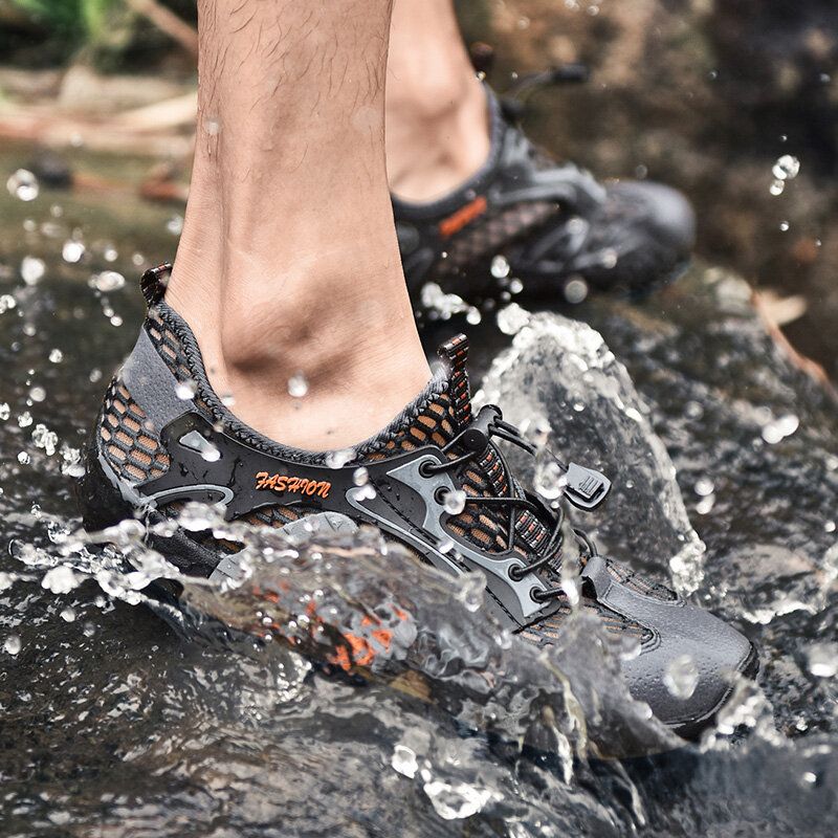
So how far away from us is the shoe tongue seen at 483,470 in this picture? 66.2 cm
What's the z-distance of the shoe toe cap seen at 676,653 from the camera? 63.7 cm
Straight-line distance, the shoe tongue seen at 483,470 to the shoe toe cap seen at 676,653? 10.7 cm
